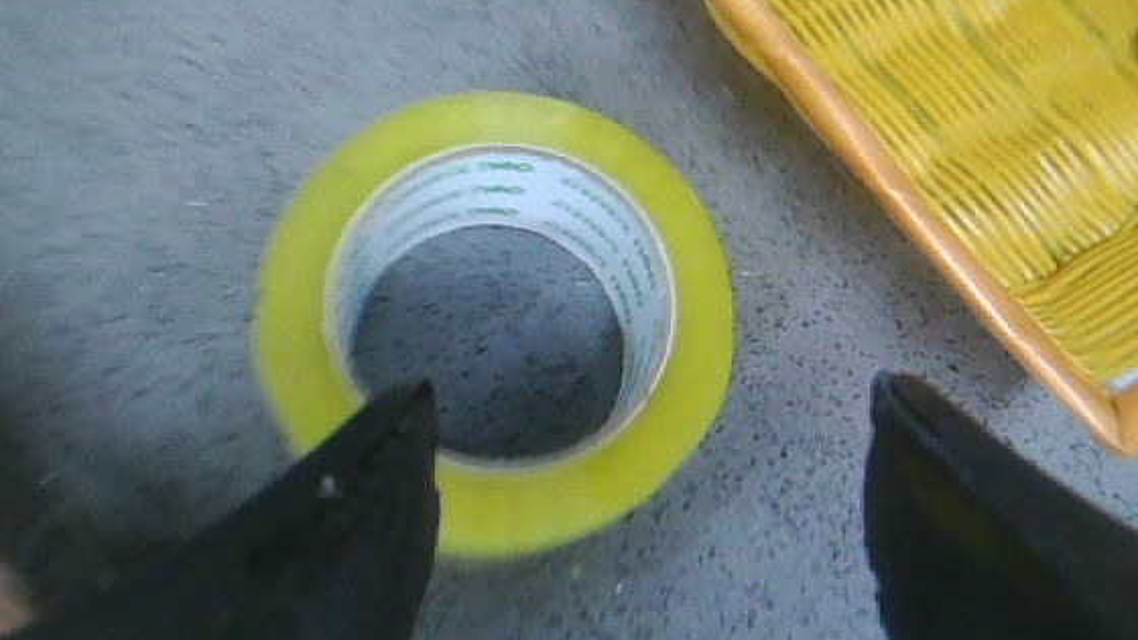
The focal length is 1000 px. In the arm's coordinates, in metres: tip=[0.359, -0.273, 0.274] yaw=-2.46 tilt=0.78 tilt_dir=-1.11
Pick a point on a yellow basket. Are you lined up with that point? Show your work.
Yellow basket: at (950, 31)
Spot straight below the gripper: (523, 555)
Gap right in the image ~ 0.137 m
Gap up in the image ~ 0.176 m
Image right, in the arm's axes = (cos(yaw), sin(yaw)) = (cos(-2.46), sin(-2.46)) = (-0.777, -0.630)
Image up, in the arm's axes = (-sin(yaw), cos(yaw)) = (0.630, -0.777)
Move = gap right * image right + gap up * image up = 0.137 * (-0.777, -0.630) + 0.176 * (0.630, -0.777) = (0.004, -0.223) m
Target = tip + move = (0.359, -0.273) + (0.004, -0.223) = (0.363, -0.496) m
Distance to move = sqrt(0.004**2 + (-0.223)**2) = 0.223 m
Lined up (within 0.02 m)? 0.223 >= 0.02, so no
